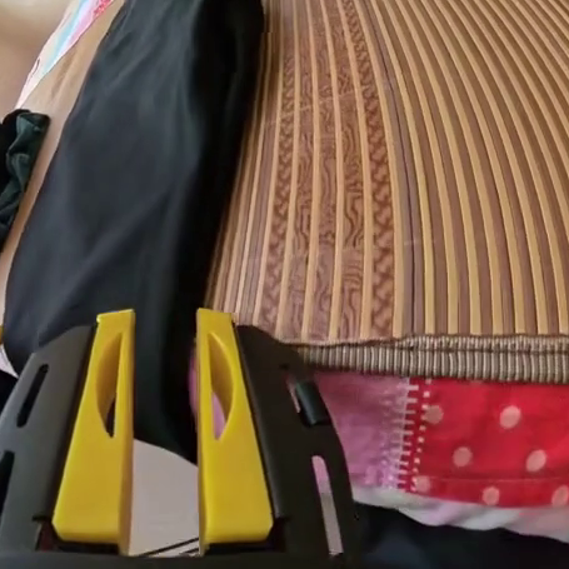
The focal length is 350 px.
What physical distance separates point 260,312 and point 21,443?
11.2 centimetres

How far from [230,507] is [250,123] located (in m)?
0.21

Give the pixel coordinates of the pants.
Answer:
(134, 163)

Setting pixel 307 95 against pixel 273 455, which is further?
pixel 307 95

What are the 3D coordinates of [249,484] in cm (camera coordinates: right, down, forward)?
(-0.5, 4.0, 6.4)

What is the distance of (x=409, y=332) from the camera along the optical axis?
123 mm

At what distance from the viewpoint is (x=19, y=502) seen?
0.04 metres

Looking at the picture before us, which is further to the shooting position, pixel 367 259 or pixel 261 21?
pixel 261 21

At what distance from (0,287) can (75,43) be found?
0.71 metres

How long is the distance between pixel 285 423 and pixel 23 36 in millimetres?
2145

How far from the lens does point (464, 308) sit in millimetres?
117

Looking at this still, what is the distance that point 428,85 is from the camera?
0.15 metres

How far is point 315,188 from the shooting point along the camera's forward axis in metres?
0.17

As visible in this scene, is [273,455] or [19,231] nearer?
[273,455]

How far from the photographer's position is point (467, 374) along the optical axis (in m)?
0.11

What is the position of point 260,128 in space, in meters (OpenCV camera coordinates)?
(-0.010, -0.093, 0.203)

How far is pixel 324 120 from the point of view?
17.9 centimetres

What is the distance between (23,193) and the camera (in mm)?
460
